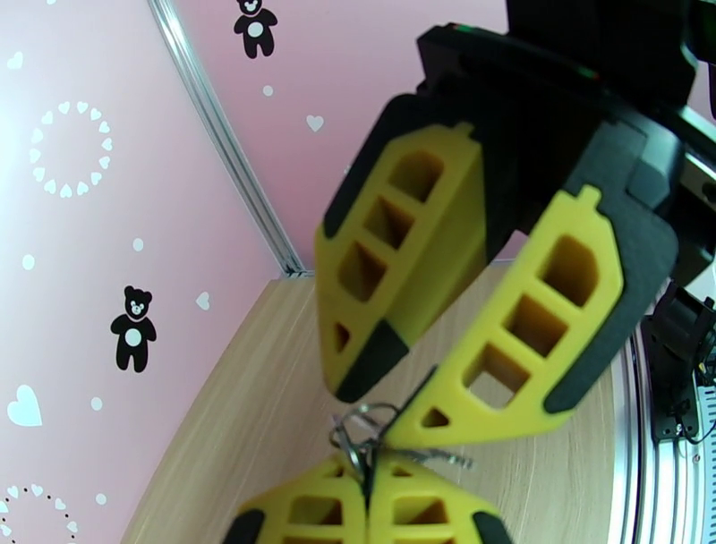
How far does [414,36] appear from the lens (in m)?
0.486

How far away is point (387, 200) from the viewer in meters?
0.085

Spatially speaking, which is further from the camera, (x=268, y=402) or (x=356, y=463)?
(x=268, y=402)

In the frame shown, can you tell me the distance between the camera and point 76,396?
431mm

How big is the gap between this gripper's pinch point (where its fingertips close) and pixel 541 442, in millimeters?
376

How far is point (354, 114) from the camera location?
2.036 ft

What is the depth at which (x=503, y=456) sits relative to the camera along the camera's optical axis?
1.253 ft

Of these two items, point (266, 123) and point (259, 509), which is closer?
point (259, 509)

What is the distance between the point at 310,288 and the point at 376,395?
333 mm

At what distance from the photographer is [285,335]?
0.698 meters

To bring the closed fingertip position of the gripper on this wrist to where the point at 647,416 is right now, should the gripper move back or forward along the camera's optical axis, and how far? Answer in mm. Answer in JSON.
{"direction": "forward", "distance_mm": 238}

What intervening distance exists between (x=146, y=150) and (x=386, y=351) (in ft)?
2.308

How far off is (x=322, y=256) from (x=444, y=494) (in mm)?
62

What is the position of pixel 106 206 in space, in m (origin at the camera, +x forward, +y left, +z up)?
(0.517, 0.448, 0.127)

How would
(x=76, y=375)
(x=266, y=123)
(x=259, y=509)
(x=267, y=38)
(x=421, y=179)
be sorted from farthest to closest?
(x=266, y=123)
(x=267, y=38)
(x=76, y=375)
(x=421, y=179)
(x=259, y=509)

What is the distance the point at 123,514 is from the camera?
443 millimetres

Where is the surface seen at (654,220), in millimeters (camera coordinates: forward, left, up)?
(54, -55, 11)

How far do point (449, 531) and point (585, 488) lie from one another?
382 mm

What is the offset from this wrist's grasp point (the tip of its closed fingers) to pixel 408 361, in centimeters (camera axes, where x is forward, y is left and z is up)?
(45.5, -6.0, -7.3)

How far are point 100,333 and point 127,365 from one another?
7.6 cm

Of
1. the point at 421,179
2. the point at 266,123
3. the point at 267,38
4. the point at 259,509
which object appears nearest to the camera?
the point at 259,509

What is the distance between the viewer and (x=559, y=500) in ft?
1.015

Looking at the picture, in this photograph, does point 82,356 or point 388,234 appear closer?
point 388,234

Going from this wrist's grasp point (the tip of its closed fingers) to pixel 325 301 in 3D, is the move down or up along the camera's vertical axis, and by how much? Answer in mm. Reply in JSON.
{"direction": "up", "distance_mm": 43}

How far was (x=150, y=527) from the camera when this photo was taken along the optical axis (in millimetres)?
429

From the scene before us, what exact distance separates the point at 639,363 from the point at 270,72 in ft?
2.536

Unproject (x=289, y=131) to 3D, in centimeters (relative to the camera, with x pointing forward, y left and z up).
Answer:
(68.7, 15.1, 29.2)
